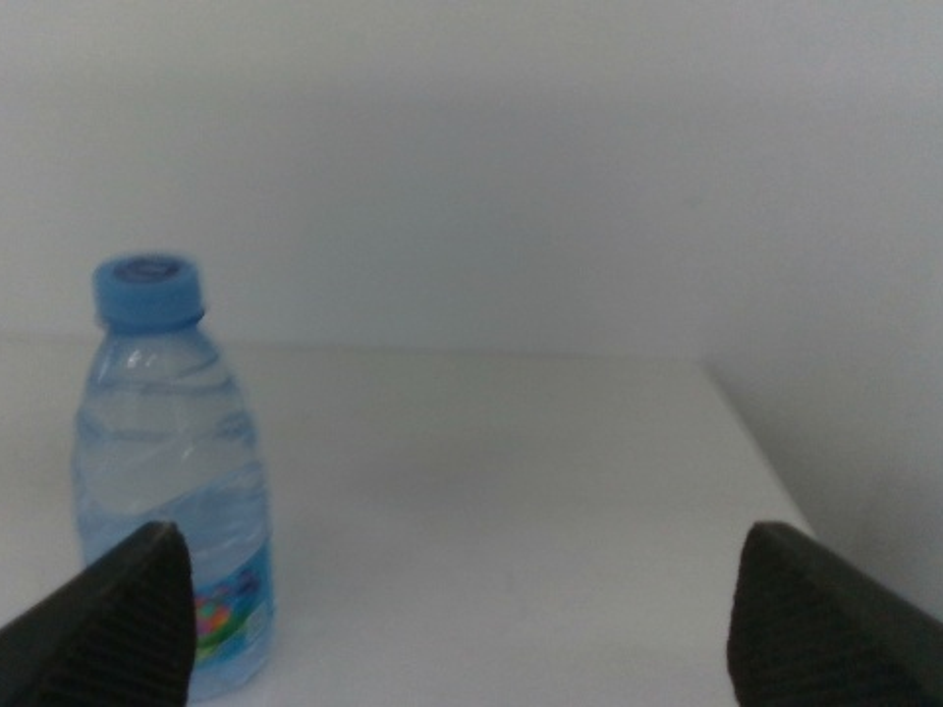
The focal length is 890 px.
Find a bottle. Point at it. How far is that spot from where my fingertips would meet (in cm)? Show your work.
Where the fingertips would meet: pixel (458, 597), depth ≈ 11.9 cm
Bottle: pixel (166, 460), depth ≈ 27.3 cm
Ahead = object depth - fingertip depth = 27.3 - 11.9 = 15.4 cm
Right of the fingertips ≈ -8.0 cm
Down from the fingertips ≈ -0.1 cm
Total distance = √(ahead² + right² + down²) = √(15.4² + (-8.0)² + (-0.1)²) = 17.4 cm
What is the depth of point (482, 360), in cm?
59.1
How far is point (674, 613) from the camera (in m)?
0.38
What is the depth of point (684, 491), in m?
0.46
